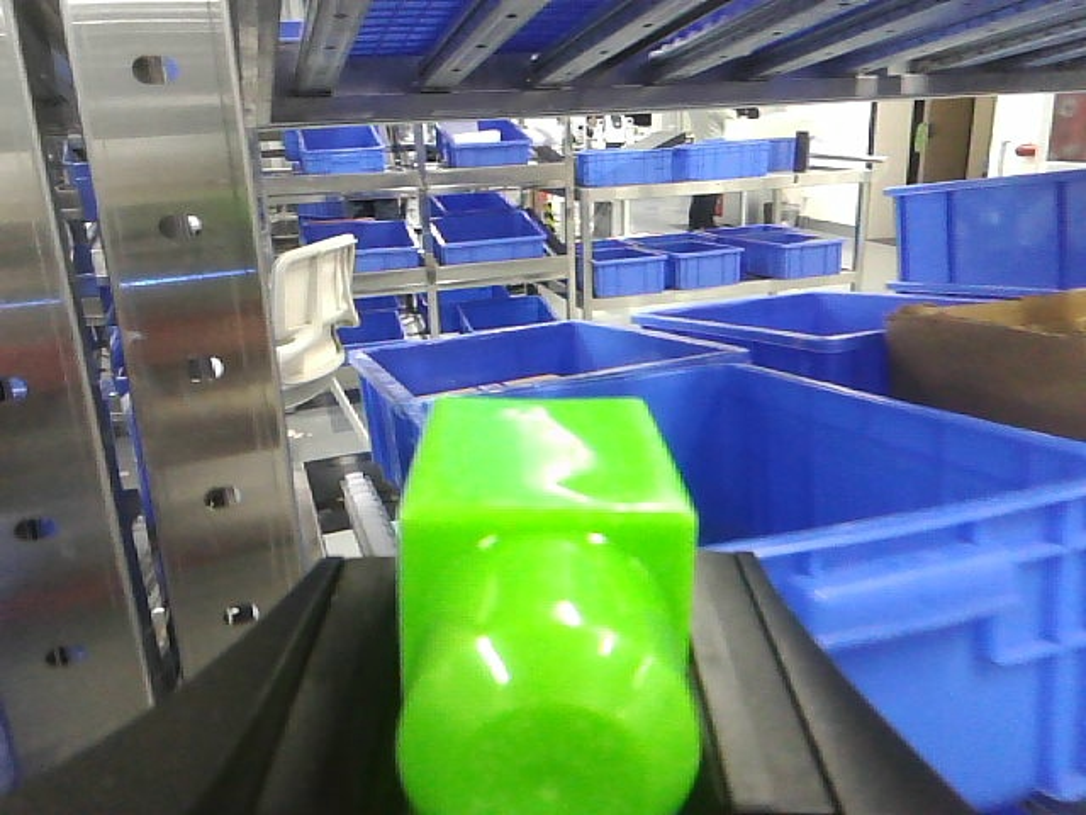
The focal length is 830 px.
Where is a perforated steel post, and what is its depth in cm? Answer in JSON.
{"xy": [189, 325], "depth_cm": 28.7}
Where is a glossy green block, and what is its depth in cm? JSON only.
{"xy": [547, 595], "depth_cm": 7.9}
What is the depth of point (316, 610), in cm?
9.9
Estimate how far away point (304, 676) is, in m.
0.089
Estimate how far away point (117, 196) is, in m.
0.273
